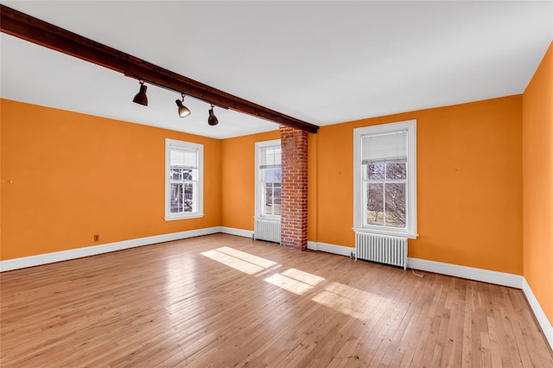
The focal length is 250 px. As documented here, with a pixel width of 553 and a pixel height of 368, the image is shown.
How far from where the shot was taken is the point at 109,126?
5.22 m

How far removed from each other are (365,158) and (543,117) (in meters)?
2.57

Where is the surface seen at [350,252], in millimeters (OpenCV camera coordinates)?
(1474, 1371, 5039)

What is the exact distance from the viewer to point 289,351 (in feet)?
7.15

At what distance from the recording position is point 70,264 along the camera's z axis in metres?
4.39

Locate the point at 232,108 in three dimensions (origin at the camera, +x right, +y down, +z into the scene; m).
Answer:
(-0.67, -1.16, 3.87)

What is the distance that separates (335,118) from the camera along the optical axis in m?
4.94

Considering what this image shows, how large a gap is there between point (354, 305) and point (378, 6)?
298cm

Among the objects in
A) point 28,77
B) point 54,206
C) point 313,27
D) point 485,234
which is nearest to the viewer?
point 313,27

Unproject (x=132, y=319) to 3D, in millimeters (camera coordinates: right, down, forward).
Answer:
(-1520, 1428, 2668)

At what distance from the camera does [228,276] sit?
12.9 ft

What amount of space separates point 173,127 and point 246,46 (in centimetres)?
418

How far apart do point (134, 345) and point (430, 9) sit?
3.65 meters

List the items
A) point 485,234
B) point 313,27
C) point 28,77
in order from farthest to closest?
point 485,234, point 28,77, point 313,27

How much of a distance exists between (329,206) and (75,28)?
4722 millimetres

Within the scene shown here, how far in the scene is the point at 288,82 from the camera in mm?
3227

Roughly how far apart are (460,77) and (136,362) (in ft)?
14.5

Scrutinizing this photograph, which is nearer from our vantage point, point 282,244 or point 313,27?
point 313,27

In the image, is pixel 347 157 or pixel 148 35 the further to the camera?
pixel 347 157

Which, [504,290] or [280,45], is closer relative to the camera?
[280,45]

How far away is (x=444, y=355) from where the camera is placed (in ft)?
7.02

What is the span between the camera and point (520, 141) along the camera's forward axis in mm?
3537

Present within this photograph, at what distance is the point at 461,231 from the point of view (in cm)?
396
